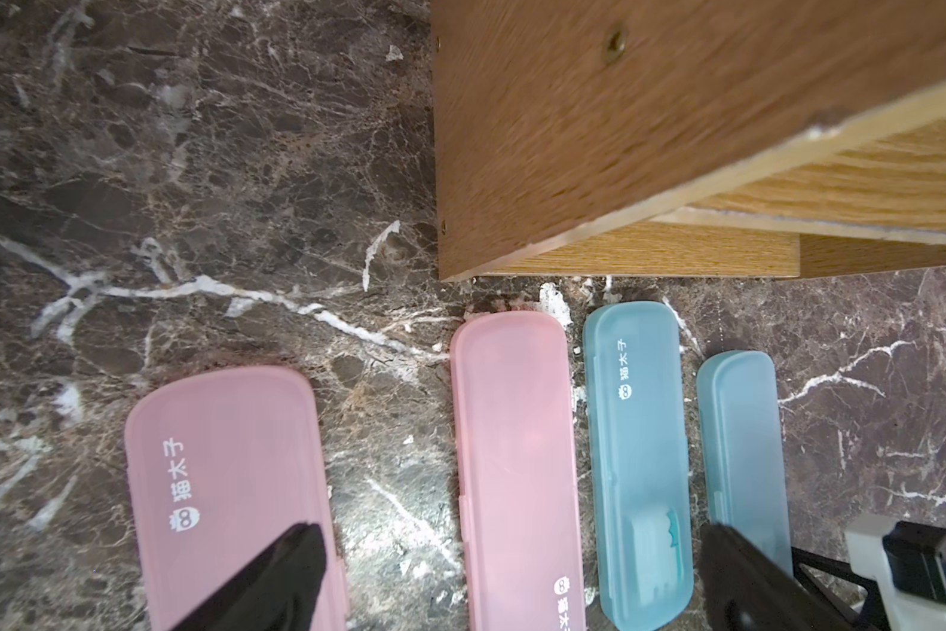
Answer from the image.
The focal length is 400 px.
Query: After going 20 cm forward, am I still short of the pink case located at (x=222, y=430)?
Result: no
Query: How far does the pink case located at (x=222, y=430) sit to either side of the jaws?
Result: left: 13.1 cm
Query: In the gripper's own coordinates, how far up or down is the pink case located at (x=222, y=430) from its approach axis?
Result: down: 3.7 cm
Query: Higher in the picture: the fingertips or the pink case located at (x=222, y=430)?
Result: the pink case located at (x=222, y=430)
